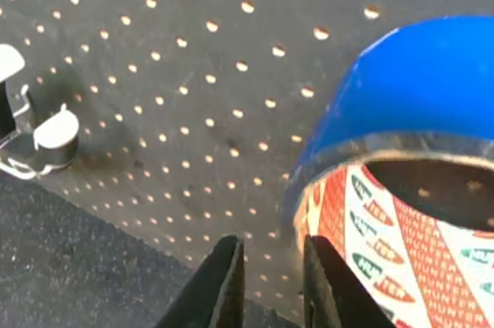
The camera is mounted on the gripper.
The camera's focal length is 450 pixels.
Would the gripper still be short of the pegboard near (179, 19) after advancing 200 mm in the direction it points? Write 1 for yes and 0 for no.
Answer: 0
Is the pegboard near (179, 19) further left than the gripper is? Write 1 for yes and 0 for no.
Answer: 1
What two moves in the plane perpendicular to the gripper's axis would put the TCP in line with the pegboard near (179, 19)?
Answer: left: 36 mm, up: 23 mm
